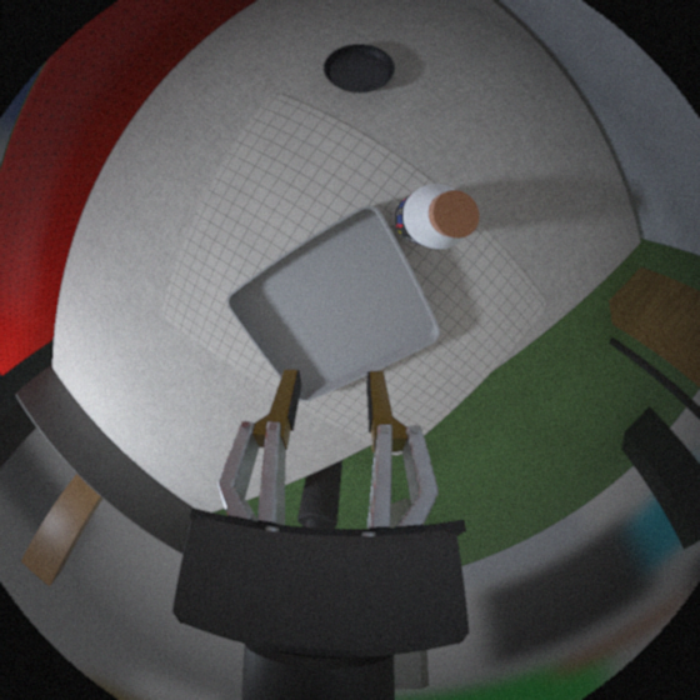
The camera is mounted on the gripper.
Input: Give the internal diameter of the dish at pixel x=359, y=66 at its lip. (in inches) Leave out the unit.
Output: 2.8
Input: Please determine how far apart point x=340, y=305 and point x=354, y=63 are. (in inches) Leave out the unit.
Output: 11.3
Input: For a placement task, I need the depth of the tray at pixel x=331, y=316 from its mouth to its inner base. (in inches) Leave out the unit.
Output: 0.8
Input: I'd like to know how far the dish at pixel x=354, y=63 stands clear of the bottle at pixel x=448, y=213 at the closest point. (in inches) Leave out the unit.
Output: 4.9
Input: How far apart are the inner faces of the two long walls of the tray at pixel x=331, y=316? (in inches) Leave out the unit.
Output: 6.1
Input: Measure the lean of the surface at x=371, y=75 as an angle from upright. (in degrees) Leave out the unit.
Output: 90
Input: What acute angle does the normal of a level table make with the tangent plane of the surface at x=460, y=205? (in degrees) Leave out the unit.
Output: 90
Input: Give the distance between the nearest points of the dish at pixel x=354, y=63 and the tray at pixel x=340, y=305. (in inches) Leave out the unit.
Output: 5.2
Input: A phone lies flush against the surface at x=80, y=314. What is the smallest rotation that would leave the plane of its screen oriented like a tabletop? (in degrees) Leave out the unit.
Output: 0
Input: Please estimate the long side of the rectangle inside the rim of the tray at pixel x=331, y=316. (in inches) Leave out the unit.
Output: 7.3
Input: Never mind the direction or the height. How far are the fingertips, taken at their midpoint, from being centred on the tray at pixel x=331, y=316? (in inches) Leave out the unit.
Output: 0.6
